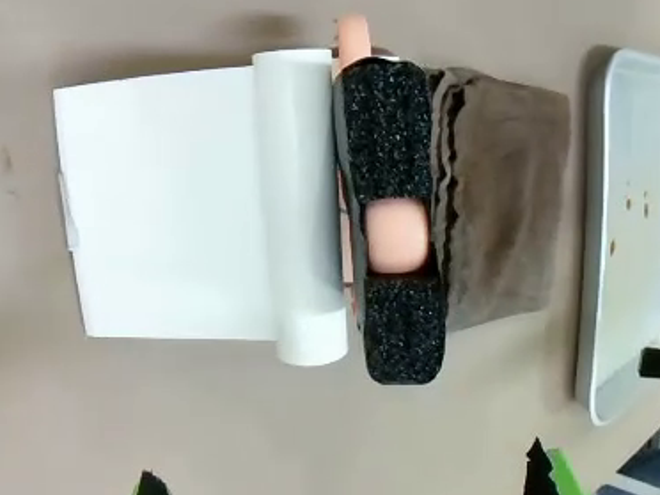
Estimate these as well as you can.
<question>What distance is there between point <84, 247> and point <187, 355>? [inches] Reply in plain English.</question>
<answer>The distance is about 3.0 in.</answer>
<question>What distance is there between point <242, 297> and point <641, 192>? [inches] Reply in plain English.</question>
<answer>The distance is about 21.2 in.</answer>
<question>What distance is there between point <70, 55> and point <45, 267>? [inches] Reply in plain English.</question>
<answer>The distance is about 3.4 in.</answer>
<question>Please identify which of point <84, 247> and point <641, 192> is nearest the camera. Reply in plain English.</question>
<answer>Point <84, 247> sits closer.</answer>
<question>Could you estimate how far point <242, 297> is from the camera? [inches] Reply in plain English.</question>
<answer>Somewhere near 9.3 in.</answer>
<question>Which is closer: point <70, 55>, point <187, 355>? Reply in plain English.</question>
<answer>Point <70, 55>, by the look of it.</answer>
<question>Which of point <439, 479> or point <45, 267> is the shorter distance from the camera? Reply in plain English.</question>
<answer>Point <45, 267> is closer to the camera.</answer>
